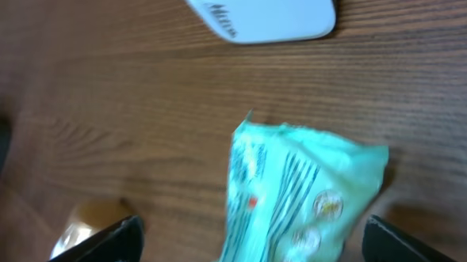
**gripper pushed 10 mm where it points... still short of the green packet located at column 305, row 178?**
yes

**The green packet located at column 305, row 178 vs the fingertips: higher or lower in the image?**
higher

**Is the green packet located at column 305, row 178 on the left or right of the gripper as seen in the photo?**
right

